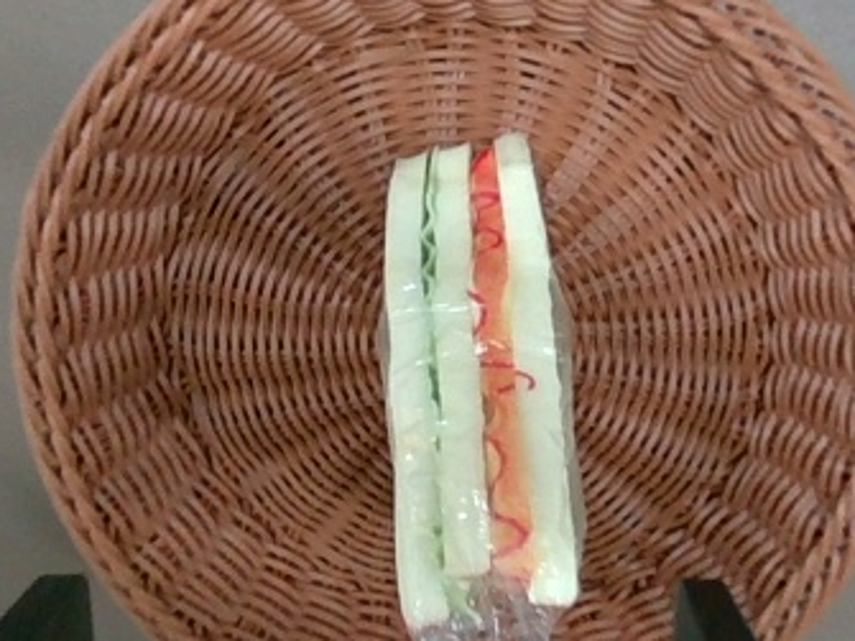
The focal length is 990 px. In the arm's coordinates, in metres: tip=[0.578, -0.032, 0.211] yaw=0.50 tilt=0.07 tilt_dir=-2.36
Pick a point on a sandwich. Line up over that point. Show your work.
Sandwich: at (481, 379)
Where the gripper would land: (444, 390)
Error right in the picture ≈ 0.010 m
Error up in the picture ≈ 0.002 m
Picture right, in the arm's axes = (cos(yaw), sin(yaw)) = (cos(0.50), sin(0.50)) = (0.878, 0.479)
Picture up, in the arm's axes = (-sin(yaw), cos(yaw)) = (-0.479, 0.878)
Move = error right × picture right + error up × picture up = 0.010 × (0.878, 0.479) + 0.002 × (-0.479, 0.878) = (0.008, 0.007) m
Goal = tip + move = (0.578, -0.032) + (0.008, 0.007) = (0.586, -0.025) m
Length of the move = √(0.008² + 0.007²) = 0.011 m
Already lined up (within 0.02 m)? 0.011 < 0.02, so yes
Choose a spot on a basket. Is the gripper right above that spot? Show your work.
Basket: at (205, 343)
Where the gripper would land: (444, 390)
Error right in the picture ≈ -0.096 m
Error up in the picture ≈ -0.010 m (measured in the arm's xy plane; from this camera angle, the point appears above the landing spot)
Picture right, in the arm's axes = (cos(yaw), sin(yaw)) = (cos(0.50), sin(0.50)) = (0.878, 0.479)
Picture up, in the arm's axes = (-sin(yaw), cos(yaw)) = (-0.479, 0.878)
Move = error right × picture right + error up × picture up = -0.096 × (0.878, 0.479) + (-0.010) × (-0.479, 0.878) = (-0.079, -0.055) m
Goal = tip + move = (0.578, -0.032) + (-0.079, -0.055) = (0.499, -0.087) m
Length of the move = √((-0.079)² + (-0.055)²) = 0.096 m
Lined up (within 0.02 m)? 0.096 ≥ 0.02, so no
